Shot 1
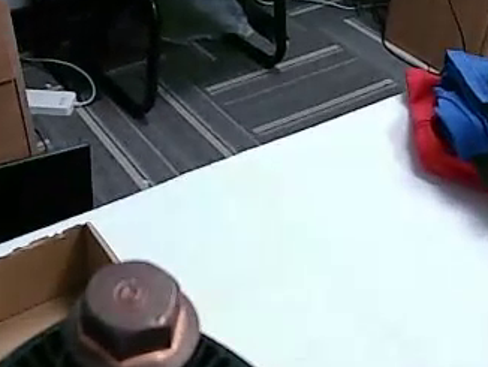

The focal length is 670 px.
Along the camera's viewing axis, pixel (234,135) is two hundred eight centimetres out.
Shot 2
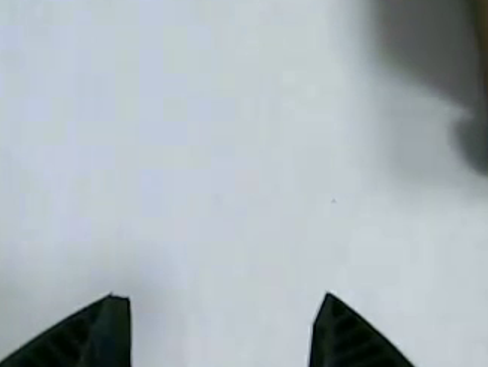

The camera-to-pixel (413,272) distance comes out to nineteen centimetres.
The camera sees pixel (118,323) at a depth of thirteen centimetres.
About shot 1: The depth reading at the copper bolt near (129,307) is eleven centimetres.
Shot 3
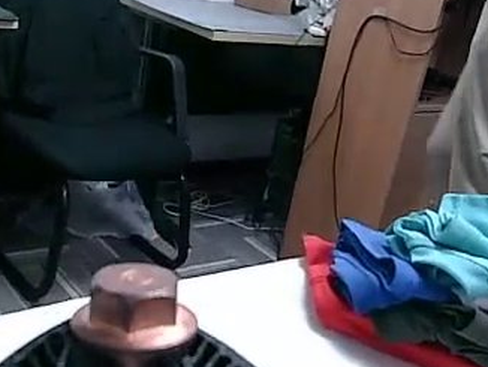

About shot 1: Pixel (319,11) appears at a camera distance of two hundred seventy-four centimetres.
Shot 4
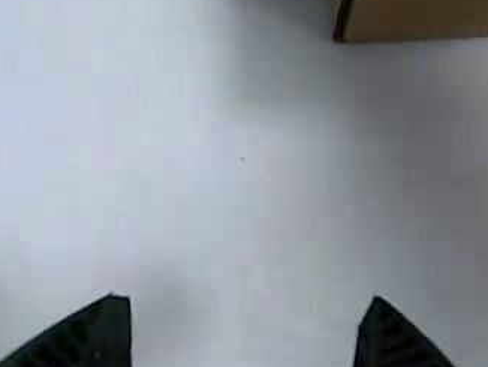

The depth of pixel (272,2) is twenty-one centimetres.
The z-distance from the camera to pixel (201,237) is eighteen centimetres.
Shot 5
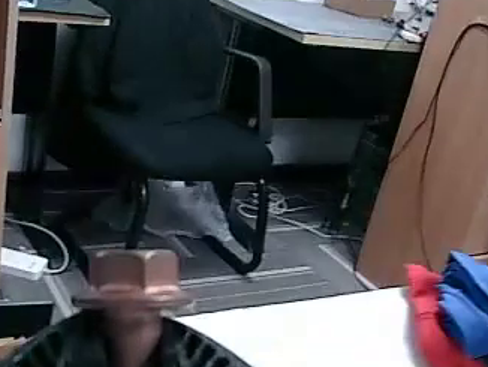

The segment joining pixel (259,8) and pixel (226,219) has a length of seventy-two centimetres.
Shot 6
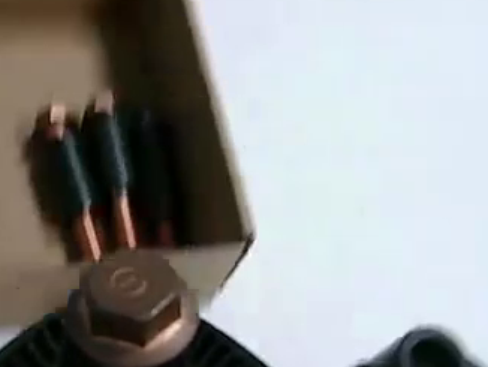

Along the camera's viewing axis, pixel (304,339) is twenty-nine centimetres out.
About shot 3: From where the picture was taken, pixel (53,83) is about two hundred sixty-six centimetres away.
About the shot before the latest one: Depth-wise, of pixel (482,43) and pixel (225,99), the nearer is pixel (482,43).
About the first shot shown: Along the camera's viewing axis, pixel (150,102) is two hundred fifteen centimetres out.
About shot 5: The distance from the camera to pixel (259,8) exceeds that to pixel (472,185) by forty-two centimetres.
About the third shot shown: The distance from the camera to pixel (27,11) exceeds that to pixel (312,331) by two hundred two centimetres.
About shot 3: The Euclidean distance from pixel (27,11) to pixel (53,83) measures twenty-nine centimetres.
